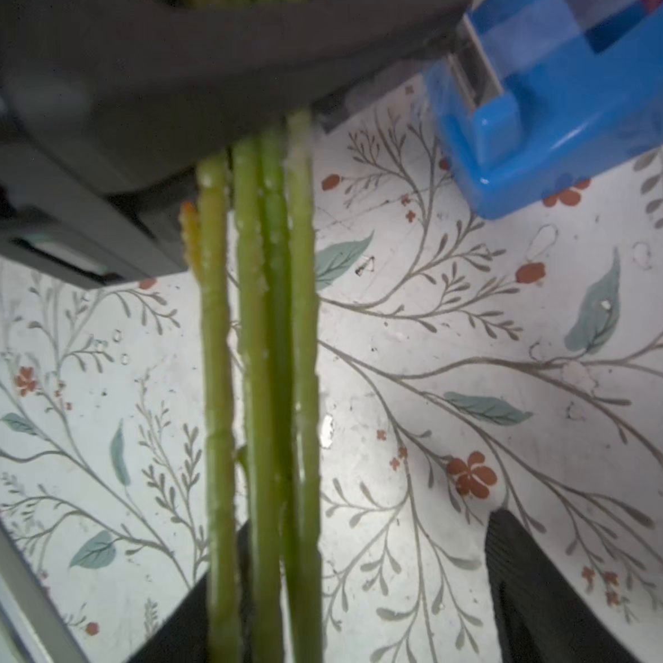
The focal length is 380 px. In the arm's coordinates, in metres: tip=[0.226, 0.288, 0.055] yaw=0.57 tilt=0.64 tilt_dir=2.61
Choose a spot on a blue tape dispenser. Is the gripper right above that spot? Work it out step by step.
Blue tape dispenser: pixel (637, 91)
Spot straight below the gripper: (384, 533)
Error right in the picture ≈ 0.062 m
Error up in the picture ≈ 0.100 m
Picture right, in the arm's axes = (cos(yaw), sin(yaw)) = (cos(0.57), sin(0.57)) = (0.842, 0.540)
Picture up, in the arm's axes = (-sin(yaw), cos(yaw)) = (-0.540, 0.842)
Move = error right × picture right + error up × picture up = 0.062 × (0.842, 0.540) + 0.100 × (-0.540, 0.842) = (-0.002, 0.118) m
New position = tip + move = (0.226, 0.288) + (-0.002, 0.118) = (0.224, 0.406) m
Distance to move = √((-0.002)² + 0.118²) = 0.118 m
Lined up (within 0.02 m)? 0.118 ≥ 0.02, so no
